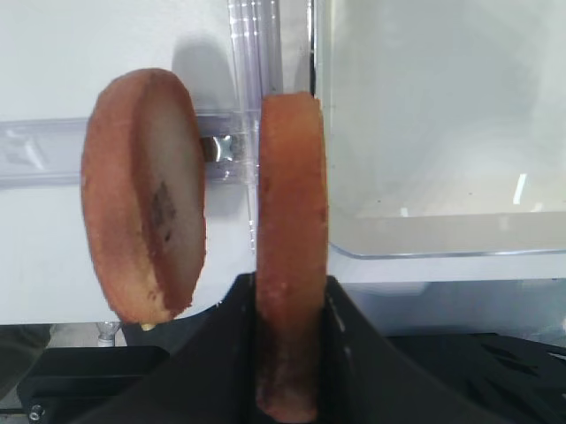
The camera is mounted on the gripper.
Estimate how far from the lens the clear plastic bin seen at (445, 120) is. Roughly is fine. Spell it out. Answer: two hundred eleven millimetres
